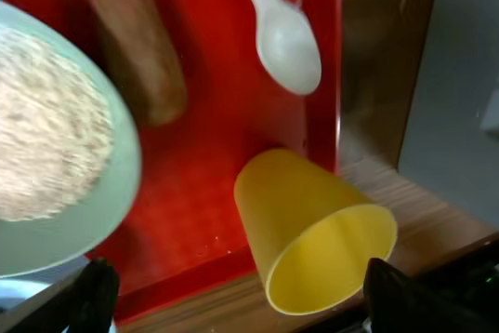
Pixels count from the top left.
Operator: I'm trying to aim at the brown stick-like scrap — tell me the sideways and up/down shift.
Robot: left 42 millimetres; up 58 millimetres
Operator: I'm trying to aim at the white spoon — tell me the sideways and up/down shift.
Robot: right 27 millimetres; up 58 millimetres
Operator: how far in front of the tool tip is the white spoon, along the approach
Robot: about 109 millimetres
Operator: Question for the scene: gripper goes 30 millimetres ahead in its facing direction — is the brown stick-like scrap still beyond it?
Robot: yep
